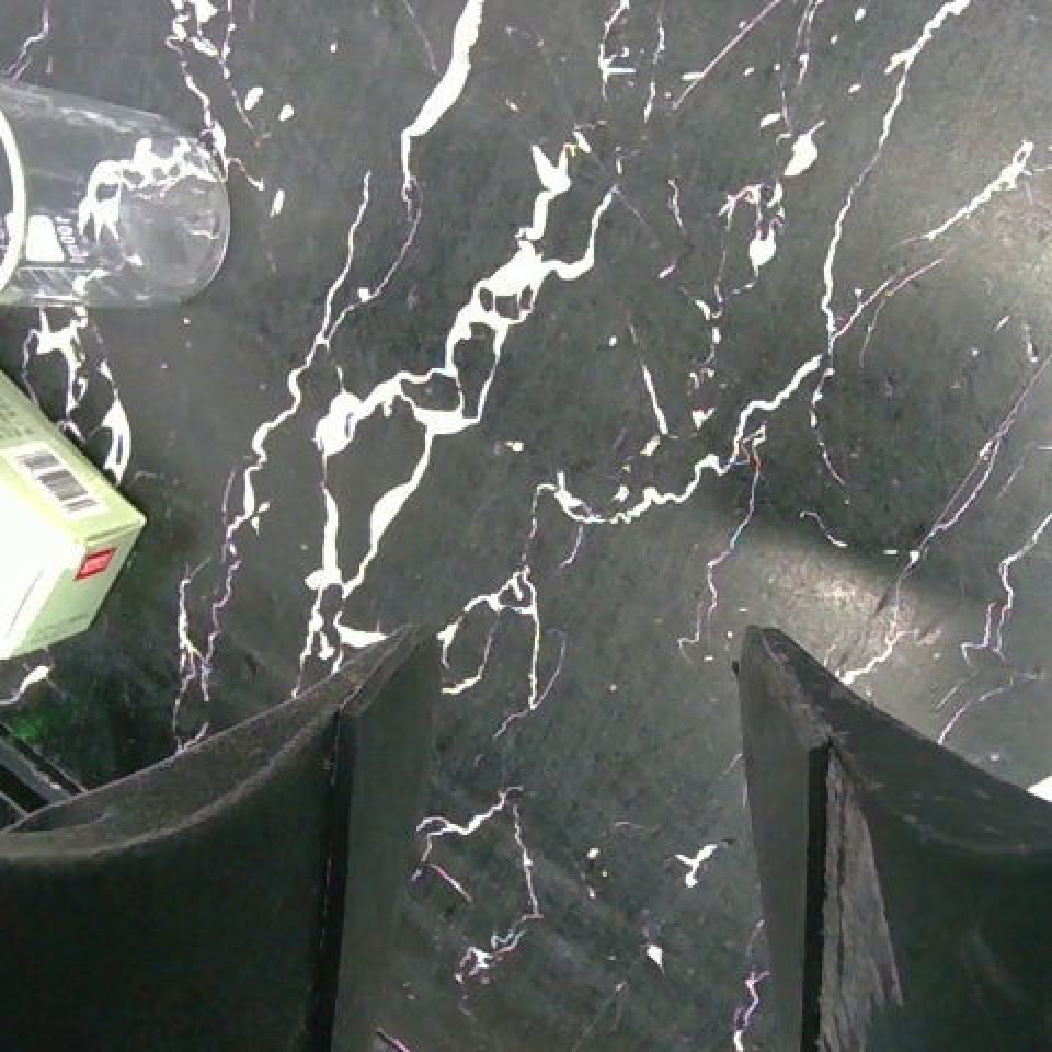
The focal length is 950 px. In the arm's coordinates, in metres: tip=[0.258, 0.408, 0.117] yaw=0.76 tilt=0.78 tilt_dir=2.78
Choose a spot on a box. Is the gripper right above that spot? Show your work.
Box: pixel (7, 524)
Going straight down, the gripper lands at: (748, 537)
Gap right in the picture ~ -0.221 m
Gap up in the picture ~ -0.005 m
Picture right, in the arm's axes = (cos(yaw), sin(yaw)) = (cos(0.76), sin(0.76)) = (0.725, 0.689)
Picture up, in the arm's axes = (-sin(yaw), cos(yaw)) = (-0.689, 0.725)
Move = gap right * picture right + gap up * picture up = -0.221 * (0.725, 0.689) + (-0.005) * (-0.689, 0.725) = (-0.157, -0.156) m
Target = tip + move = (0.258, 0.408) + (-0.157, -0.156) = (0.101, 0.252) m
Length of the move = sqrt((-0.157)**2 + (-0.156)**2) = 0.221 m
Lined up (within 0.02 m)? 0.221 >= 0.02, so no
